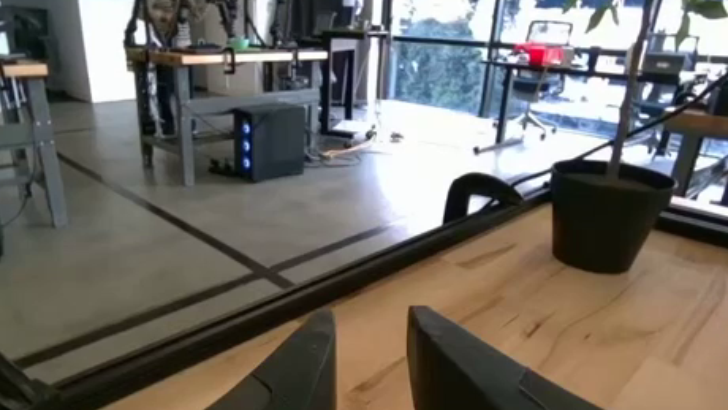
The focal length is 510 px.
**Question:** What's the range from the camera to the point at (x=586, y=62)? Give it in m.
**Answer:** Approximately 3.825 m

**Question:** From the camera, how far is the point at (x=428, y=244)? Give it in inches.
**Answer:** Approximately 22.7 in

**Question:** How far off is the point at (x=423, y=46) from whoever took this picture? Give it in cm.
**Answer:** Approximately 484.6 cm

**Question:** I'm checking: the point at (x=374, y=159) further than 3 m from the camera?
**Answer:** Yes

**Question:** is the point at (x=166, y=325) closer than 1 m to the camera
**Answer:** No

